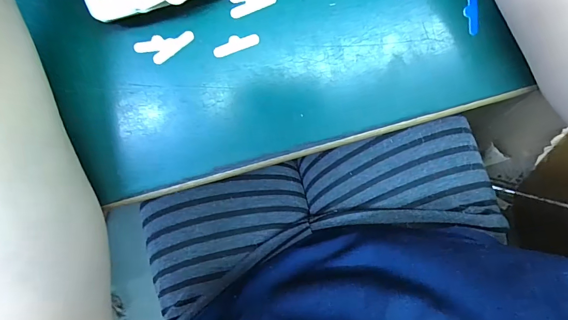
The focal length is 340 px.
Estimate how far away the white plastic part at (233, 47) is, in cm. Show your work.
Endpoints: (213, 52), (258, 35)
Real size ≈ 2.8 cm
Size in pixels = √((258 − 213)² + (52 − 35)²) = 48 px
Depth = focal length × real size ÷ size in pixels = 340 × 2.8 ÷ 48 = 19.8 cm
